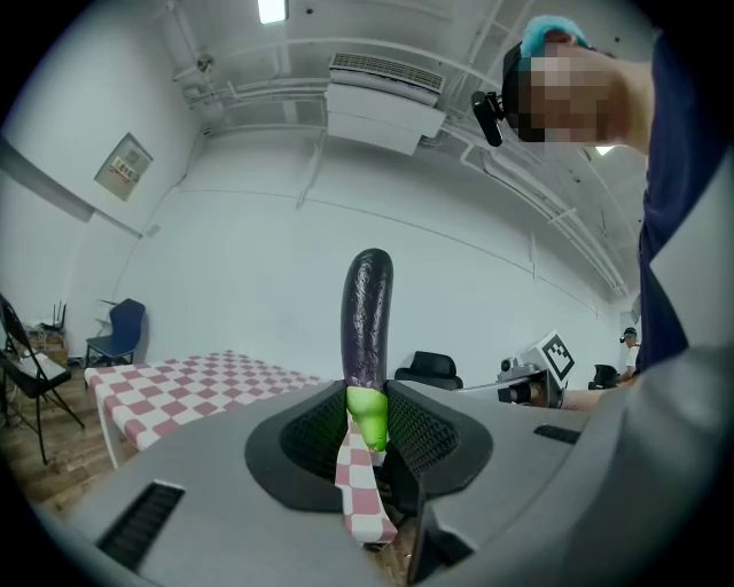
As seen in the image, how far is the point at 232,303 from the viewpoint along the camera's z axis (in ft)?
3.83

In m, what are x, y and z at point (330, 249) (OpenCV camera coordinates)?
(-0.283, -0.351, 1.320)

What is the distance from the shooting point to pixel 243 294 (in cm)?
118.9

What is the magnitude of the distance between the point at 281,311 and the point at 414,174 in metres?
1.80

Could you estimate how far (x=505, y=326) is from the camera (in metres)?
1.39

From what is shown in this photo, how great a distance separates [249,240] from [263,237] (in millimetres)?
129

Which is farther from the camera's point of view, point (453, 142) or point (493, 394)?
point (453, 142)

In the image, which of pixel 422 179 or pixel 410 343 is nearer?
pixel 410 343

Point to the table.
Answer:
[171, 384]

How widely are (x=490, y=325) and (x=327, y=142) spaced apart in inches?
98.54

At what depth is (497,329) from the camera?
4.514 feet

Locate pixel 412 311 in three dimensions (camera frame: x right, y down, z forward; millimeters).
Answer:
(351, 135, 1308)

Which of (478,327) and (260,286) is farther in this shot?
(478,327)

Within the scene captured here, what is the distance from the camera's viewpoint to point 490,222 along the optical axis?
1.56 metres

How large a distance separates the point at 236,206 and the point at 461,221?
2.17m

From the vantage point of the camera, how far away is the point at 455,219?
150.7 centimetres

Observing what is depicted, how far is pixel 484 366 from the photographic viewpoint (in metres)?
1.30

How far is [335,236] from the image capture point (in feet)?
4.40
